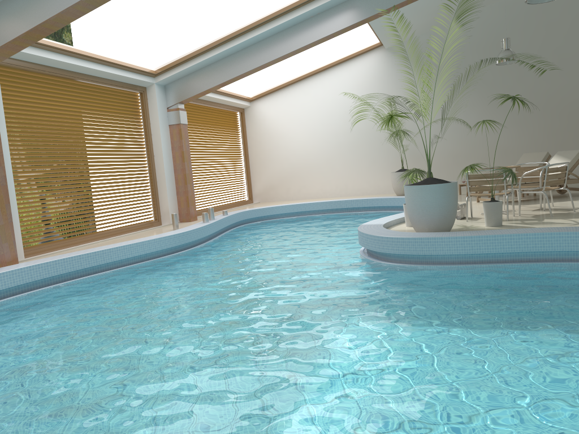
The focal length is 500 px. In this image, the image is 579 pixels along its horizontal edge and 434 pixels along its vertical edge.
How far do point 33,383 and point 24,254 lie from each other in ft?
16.0

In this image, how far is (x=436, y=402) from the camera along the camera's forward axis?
2.55 m

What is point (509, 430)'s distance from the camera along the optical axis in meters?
2.23

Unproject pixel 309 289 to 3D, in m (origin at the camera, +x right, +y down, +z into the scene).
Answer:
(0.21, 0.74, 5.15)

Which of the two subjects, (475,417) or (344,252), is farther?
(344,252)

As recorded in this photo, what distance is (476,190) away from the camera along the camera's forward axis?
285 inches

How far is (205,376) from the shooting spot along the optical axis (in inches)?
124

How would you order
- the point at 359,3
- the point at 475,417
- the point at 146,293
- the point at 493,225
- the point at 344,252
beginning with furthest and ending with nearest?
the point at 359,3 > the point at 344,252 > the point at 493,225 > the point at 146,293 > the point at 475,417

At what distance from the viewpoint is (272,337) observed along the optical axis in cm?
377

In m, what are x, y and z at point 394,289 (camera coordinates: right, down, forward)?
(1.02, 0.70, 4.83)

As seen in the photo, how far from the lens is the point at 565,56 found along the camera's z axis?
12948 mm

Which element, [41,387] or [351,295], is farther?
[351,295]

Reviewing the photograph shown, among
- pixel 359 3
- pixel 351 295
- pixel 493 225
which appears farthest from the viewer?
pixel 359 3

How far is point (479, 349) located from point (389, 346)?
22.1 inches

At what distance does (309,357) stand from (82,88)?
309 inches

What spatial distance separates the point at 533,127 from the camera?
43.9ft

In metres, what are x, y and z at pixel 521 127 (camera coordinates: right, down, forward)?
(6.23, -2.41, 13.46)

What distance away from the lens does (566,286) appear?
14.5 feet

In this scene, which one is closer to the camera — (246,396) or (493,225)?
(246,396)

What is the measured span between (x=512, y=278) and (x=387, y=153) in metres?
10.1

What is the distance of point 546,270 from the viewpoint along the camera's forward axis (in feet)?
16.6

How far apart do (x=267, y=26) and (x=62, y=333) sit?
7.38 meters

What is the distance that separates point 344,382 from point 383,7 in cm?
834
